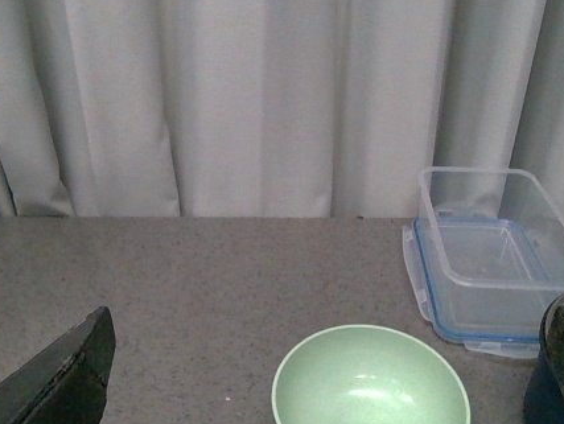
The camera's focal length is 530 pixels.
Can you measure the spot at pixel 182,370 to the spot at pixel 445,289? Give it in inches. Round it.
My estimate is 9 inches.
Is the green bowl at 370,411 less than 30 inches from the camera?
Yep
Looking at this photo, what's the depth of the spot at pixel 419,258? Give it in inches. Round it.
22 inches from the camera.
